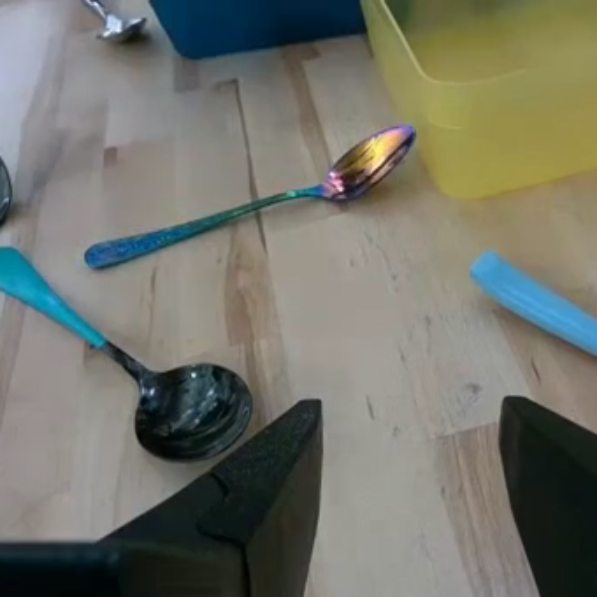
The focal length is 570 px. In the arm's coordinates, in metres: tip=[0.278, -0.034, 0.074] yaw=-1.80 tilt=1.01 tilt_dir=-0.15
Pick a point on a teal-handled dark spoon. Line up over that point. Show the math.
Teal-handled dark spoon: at (120, 359)
Spot straight below the gripper: (431, 554)
Error right in the image ≈ -0.124 m
Error up in the image ≈ 0.081 m
Image right, in the arm's axes = (cos(yaw), sin(yaw)) = (cos(-1.80), sin(-1.80)) = (-0.227, -0.974)
Image up, in the arm's axes = (-sin(yaw), cos(yaw)) = (0.974, -0.227)
Move = error right × image right + error up × image up = -0.124 × (-0.227, -0.974) + 0.081 × (0.974, -0.227) = (0.107, 0.102) m
New position = tip + move = (0.278, -0.034) + (0.107, 0.102) = (0.385, 0.068) m
Length of the move = √(0.107² + 0.102²) = 0.148 m
Lined up already (within 0.02 m)? 0.148 ≥ 0.02, so no
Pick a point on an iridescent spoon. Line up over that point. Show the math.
Iridescent spoon: at (253, 202)
Spot straight below the gripper: (431, 554)
Error right in the image ≈ -0.077 m
Error up in the image ≈ 0.174 m
Image right, in the arm's axes = (cos(yaw), sin(yaw)) = (cos(-1.80), sin(-1.80)) = (-0.227, -0.974)
Image up, in the arm's axes = (-sin(yaw), cos(yaw)) = (0.974, -0.227)
Move = error right × image right + error up × image up = -0.077 × (-0.227, -0.974) + 0.174 × (0.974, -0.227) = (0.187, 0.035) m
New position = tip + move = (0.278, -0.034) + (0.187, 0.035) = (0.465, 0.001) m
Length of the move = √(0.187² + 0.035²) = 0.190 m
Lined up already (within 0.02 m)? 0.190 ≥ 0.02, so no
